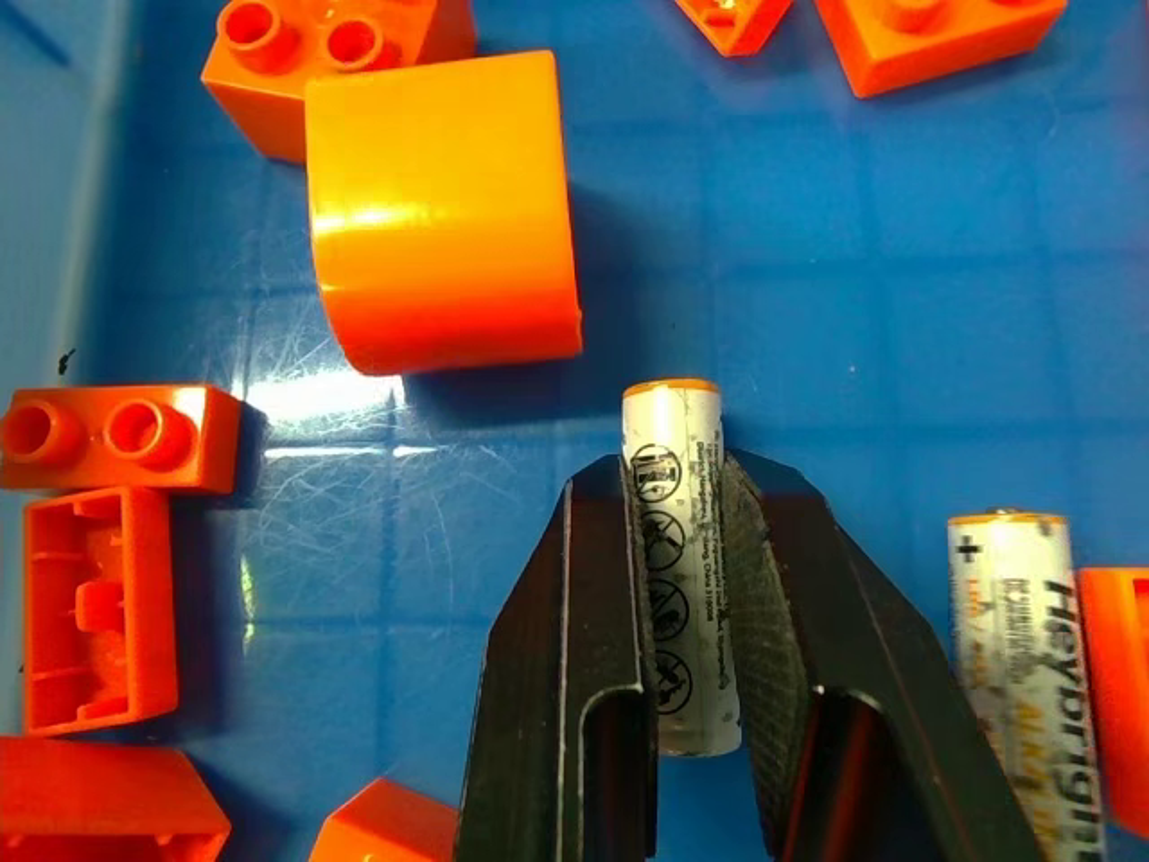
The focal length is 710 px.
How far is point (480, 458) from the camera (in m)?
0.111
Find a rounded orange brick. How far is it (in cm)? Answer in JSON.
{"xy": [444, 209], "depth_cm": 8.7}
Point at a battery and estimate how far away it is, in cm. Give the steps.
Position in the image: (681, 557)
Endpoints: (669, 379), (693, 756)
Size in pixels = √((693 - 669)² + (756 - 379)²) = 378 px
Real size ≈ 4.9 cm
Distance = focal length × real size / size in pixels = 710 × 4.9 / 378 = 9.2 cm
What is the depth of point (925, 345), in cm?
11.0
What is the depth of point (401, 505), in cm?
11.0
